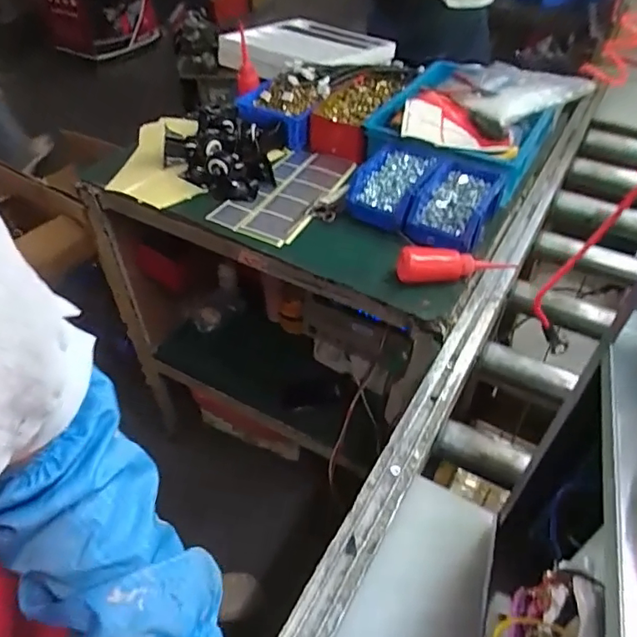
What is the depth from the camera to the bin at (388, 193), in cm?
86.9
